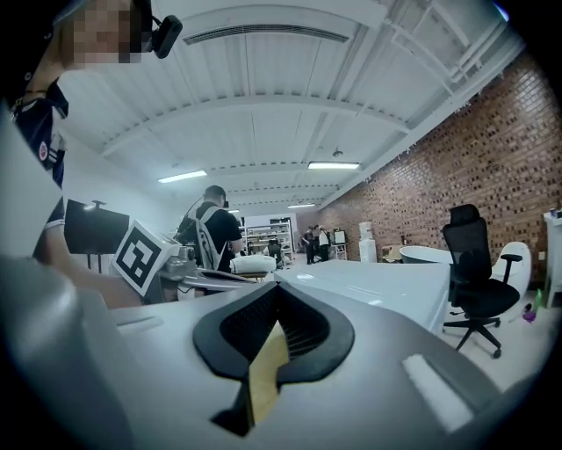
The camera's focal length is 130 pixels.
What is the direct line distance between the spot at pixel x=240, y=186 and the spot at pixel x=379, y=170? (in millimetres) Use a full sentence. Measured point to point, the spot at pixel x=240, y=186 and the spot at pixel x=379, y=170 are 3874 mm apart.
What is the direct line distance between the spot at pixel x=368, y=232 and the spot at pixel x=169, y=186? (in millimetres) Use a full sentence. Measured point to point, the spot at pixel x=368, y=232 and the spot at pixel x=169, y=186 are 5716 mm apart.
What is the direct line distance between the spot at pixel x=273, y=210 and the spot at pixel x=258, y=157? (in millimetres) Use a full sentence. Measured point to point, the spot at pixel x=273, y=210 and the spot at pixel x=258, y=157 are 1985 mm apart.
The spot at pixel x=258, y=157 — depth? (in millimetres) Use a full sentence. Looking through the camera, the spot at pixel x=258, y=157 is about 2794 mm away.
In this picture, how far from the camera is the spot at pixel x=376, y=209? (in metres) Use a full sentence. The spot at pixel x=376, y=209 has a depth from the camera of 2.946 m.
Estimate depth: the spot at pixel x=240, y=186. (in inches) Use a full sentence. The spot at pixel x=240, y=186 has a depth from the camera of 155.4 in.
